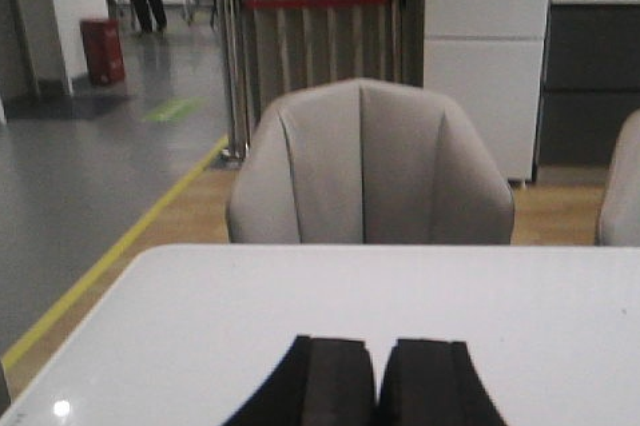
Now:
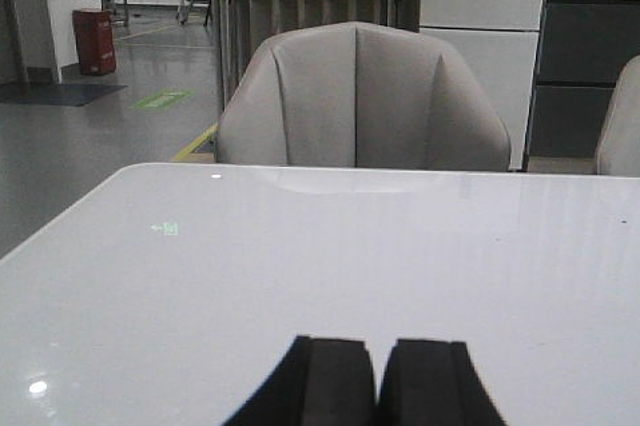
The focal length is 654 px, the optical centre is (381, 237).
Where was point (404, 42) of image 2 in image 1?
[408, 99]
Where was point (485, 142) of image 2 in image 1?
[489, 201]
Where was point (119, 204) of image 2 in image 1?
[138, 303]
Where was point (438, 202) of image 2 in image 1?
[443, 287]
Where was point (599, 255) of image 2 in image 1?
[598, 356]
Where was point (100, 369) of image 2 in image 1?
out of view
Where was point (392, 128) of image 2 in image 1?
[398, 186]
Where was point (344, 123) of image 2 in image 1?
[351, 182]
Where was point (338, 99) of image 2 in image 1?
[345, 159]
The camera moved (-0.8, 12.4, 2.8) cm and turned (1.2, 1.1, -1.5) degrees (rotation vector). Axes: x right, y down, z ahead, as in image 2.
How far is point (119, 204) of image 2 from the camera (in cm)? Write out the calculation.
Same point in image 1: (138, 303)
Lens distortion: small
With the camera's turn undone = (138, 303) rotated by (-1.2, -1.1, 1.5) degrees = (121, 311)
Parallax in y = 311 - 204 = 107 px
Pixels from centre = 311 - 237 = 74 px
Depth = (focal length · move down - pixels from centre · move ahead) / parallax = (654 · 12.4 - 74 · 2.8) / 107 = (8109.6 - 207.2) / 107 = 7902.4 / 107 = 73.9 cm
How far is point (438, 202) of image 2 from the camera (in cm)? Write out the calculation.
Same point in image 1: (443, 287)
Lens distortion: small
With the camera's turn undone = (443, 287) rotated by (-1.2, -1.1, 1.5) degrees = (429, 302)
Parallax in y = 302 - 202 = 100 px
Pixels from centre = 302 - 237 = 65 px
Depth = (focal length · move down - pixels from centre · move ahead) / parallax = (654 · 12.4 - 65 · 2.8) / 100 = (8109.6 - 182) / 100 = 7927.6 / 100 = 79.3 cm
